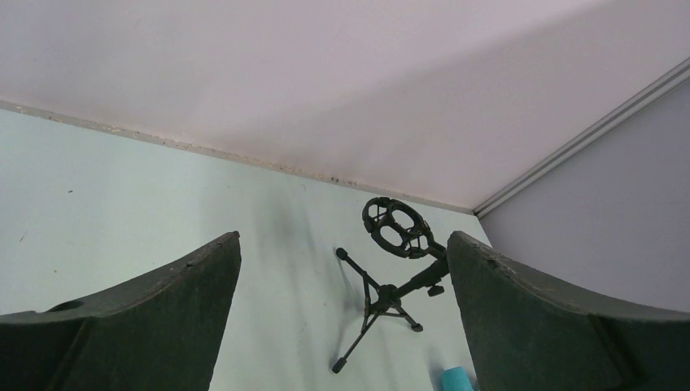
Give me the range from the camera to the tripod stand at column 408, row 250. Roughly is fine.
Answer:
Estimated at 42 cm.
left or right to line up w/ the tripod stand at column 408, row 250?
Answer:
Should be right.
